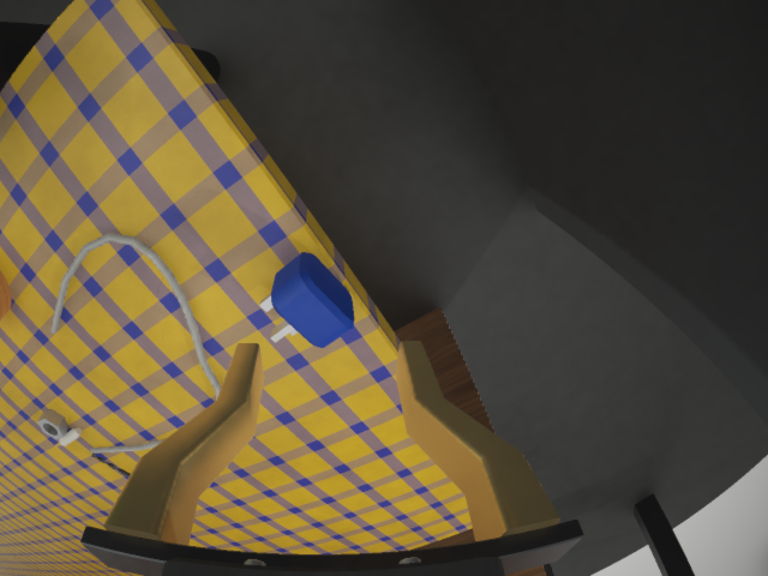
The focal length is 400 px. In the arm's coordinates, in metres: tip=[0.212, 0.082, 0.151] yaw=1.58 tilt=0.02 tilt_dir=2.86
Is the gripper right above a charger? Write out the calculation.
Charger: at (310, 303)
Where the gripper would land: (327, 265)
Error right in the image ≈ -0.009 m
Error up in the image ≈ -0.001 m
Image right, in the arm's axes = (cos(yaw), sin(yaw)) = (cos(1.58), sin(1.58)) = (-0.009, 1.000)
Image up, in the arm's axes = (-sin(yaw), cos(yaw)) = (-1.000, -0.009)
Move = error right · image right + error up · image up = -0.009 · (-0.009, 1.000) + (-0.001) · (-1.000, -0.009) = (0.001, -0.009) m
Goal = tip + move = (0.212, 0.082) + (0.001, -0.009) = (0.213, 0.073) m
Distance to move = √(0.001² + (-0.009)²) = 0.009 m
Lined up (within 0.02 m)? 0.009 < 0.02, so yes
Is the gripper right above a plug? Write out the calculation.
Plug: at (70, 437)
Where the gripper would land: (327, 265)
Error right in the image ≈ -0.243 m
Error up in the image ≈ -0.163 m
Image right, in the arm's axes = (cos(yaw), sin(yaw)) = (cos(1.58), sin(1.58)) = (-0.009, 1.000)
Image up, in the arm's axes = (-sin(yaw), cos(yaw)) = (-1.000, -0.009)
Move = error right · image right + error up · image up = -0.243 · (-0.009, 1.000) + (-0.163) · (-1.000, -0.009) = (0.165, -0.242) m
Goal = tip + move = (0.212, 0.082) + (0.165, -0.242) = (0.377, -0.160) m
Distance to move = √(0.165² + (-0.242)²) = 0.293 m
Lined up (within 0.02 m)? 0.293 ≥ 0.02, so no
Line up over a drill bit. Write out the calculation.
Drill bit: at (112, 466)
Where the gripper would land: (327, 265)
Error right in the image ≈ -0.218 m
Error up in the image ≈ -0.211 m
Image right, in the arm's axes = (cos(yaw), sin(yaw)) = (cos(1.58), sin(1.58)) = (-0.009, 1.000)
Image up, in the arm's axes = (-sin(yaw), cos(yaw)) = (-1.000, -0.009)
Move = error right · image right + error up · image up = -0.218 · (-0.009, 1.000) + (-0.211) · (-1.000, -0.009) = (0.213, -0.216) m
Goal = tip + move = (0.212, 0.082) + (0.213, -0.216) = (0.425, -0.134) m
Distance to move = √(0.213² + (-0.216)²) = 0.303 m
Already lined up (within 0.02 m)? 0.303 ≥ 0.02, so no
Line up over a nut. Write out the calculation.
Nut: at (55, 421)
Where the gripper would land: (327, 265)
Error right in the image ≈ -0.249 m
Error up in the image ≈ -0.142 m
Image right, in the arm's axes = (cos(yaw), sin(yaw)) = (cos(1.58), sin(1.58)) = (-0.009, 1.000)
Image up, in the arm's axes = (-sin(yaw), cos(yaw)) = (-1.000, -0.009)
Move = error right · image right + error up · image up = -0.249 · (-0.009, 1.000) + (-0.142) · (-1.000, -0.009) = (0.144, -0.248) m
Goal = tip + move = (0.212, 0.082) + (0.144, -0.248) = (0.356, -0.166) m
Distance to move = √(0.144² + (-0.248)²) = 0.287 m
Already lined up (within 0.02 m)? 0.287 ≥ 0.02, so no
